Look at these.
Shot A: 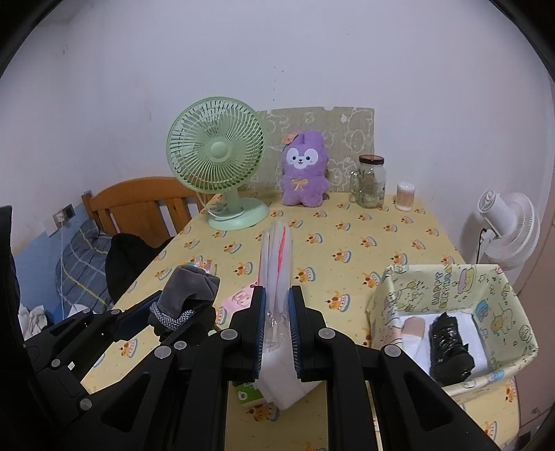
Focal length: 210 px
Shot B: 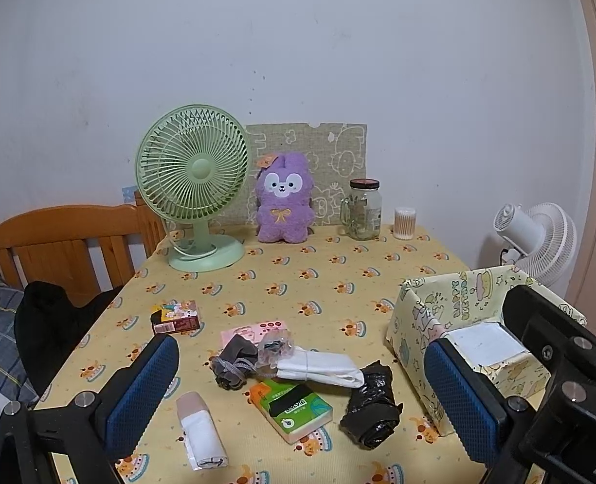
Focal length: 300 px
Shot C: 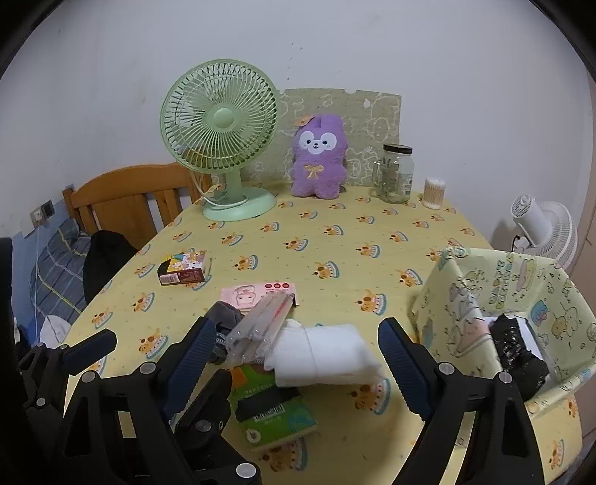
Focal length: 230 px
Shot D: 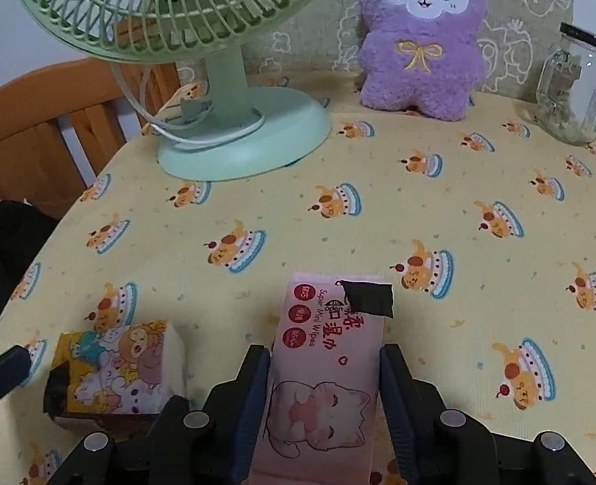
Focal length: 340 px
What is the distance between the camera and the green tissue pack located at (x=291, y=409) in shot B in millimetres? ~256 millimeters
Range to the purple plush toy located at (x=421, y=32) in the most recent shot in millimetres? ~278 millimeters
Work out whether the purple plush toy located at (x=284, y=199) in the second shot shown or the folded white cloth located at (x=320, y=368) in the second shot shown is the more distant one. the purple plush toy
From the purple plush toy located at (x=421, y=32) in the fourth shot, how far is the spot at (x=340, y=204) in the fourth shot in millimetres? ~209 millimeters
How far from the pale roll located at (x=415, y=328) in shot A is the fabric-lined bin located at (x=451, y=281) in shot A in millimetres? ~78 millimeters
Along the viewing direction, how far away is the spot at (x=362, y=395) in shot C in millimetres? ~165 millimeters
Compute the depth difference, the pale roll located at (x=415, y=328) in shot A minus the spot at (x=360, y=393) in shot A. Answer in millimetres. ~172 millimeters
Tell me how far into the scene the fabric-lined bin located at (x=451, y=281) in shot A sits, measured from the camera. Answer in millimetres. ~204 millimeters
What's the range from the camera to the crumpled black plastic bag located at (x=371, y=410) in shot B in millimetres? ~233 millimeters
